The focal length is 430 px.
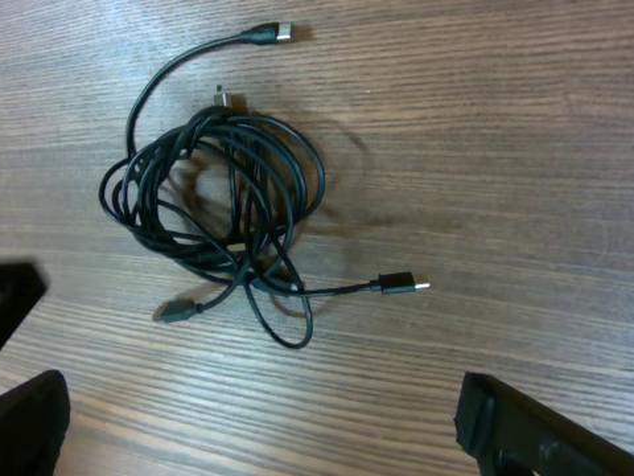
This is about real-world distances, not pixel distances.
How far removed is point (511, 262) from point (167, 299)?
21.9 cm

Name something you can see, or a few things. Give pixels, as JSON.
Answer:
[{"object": "cables", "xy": [215, 198]}]

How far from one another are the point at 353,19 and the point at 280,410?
24.9 centimetres

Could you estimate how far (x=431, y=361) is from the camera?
0.257 metres

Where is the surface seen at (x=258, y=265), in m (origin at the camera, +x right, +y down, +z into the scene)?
(-0.036, 0.016, 0.258)

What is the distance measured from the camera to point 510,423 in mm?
83

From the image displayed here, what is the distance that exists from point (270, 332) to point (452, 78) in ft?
0.584

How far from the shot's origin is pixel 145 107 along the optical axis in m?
0.256

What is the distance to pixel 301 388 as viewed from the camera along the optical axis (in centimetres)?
28.8

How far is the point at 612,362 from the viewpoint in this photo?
0.754 ft

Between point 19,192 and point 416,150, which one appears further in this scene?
point 19,192

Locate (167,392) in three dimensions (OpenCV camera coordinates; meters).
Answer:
(-0.118, 0.122, 0.327)

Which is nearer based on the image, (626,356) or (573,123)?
(573,123)

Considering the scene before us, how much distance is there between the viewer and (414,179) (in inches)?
8.96

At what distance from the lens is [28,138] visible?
288 mm

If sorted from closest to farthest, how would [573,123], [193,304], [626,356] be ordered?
[573,123]
[626,356]
[193,304]

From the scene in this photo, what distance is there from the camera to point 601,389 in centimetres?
23.5
